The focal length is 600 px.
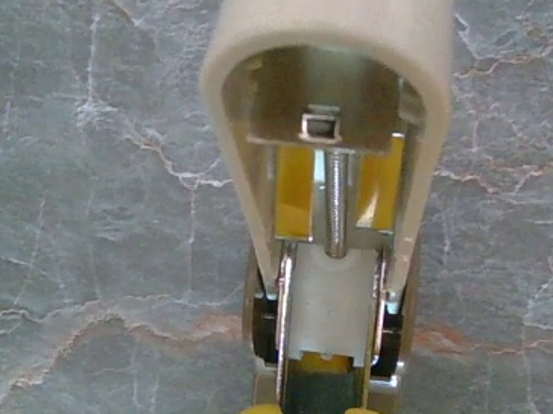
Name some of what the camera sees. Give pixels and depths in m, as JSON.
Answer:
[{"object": "stapler", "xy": [328, 41], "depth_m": 0.046}]

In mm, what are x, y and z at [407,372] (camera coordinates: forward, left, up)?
(114, -26, -32)

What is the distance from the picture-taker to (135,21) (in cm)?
12.3

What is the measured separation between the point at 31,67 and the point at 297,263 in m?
0.073

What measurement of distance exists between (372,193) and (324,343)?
0.029m

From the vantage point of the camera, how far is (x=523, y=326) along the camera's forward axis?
111 mm

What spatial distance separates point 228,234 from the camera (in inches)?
4.71

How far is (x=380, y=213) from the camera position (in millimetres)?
82

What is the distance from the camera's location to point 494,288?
0.112 m

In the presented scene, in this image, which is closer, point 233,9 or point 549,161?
point 233,9

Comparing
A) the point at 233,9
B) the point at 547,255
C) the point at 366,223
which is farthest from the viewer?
the point at 547,255

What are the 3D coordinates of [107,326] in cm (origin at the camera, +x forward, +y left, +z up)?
(12.3, 3.4, -2.5)

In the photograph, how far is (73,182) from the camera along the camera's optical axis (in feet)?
0.409

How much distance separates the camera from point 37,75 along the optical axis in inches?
4.96

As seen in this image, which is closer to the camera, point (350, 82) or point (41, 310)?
point (350, 82)

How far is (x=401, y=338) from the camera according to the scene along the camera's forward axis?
0.095 metres

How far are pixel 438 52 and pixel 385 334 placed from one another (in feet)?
0.195
